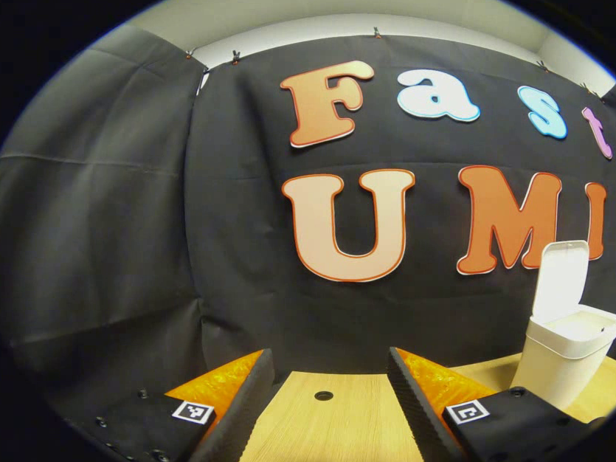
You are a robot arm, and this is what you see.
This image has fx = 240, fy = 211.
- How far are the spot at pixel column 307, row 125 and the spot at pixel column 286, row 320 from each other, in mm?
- I get 640mm.
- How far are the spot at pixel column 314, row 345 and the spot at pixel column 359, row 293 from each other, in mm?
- I get 232mm.
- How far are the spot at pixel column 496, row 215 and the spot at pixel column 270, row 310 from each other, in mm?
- I get 674mm.
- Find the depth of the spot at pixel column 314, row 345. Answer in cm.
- Around 60.8cm.
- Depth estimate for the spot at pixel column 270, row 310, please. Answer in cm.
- Maybe 63.9cm.
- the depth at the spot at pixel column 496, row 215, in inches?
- Somewhere near 17.1in.
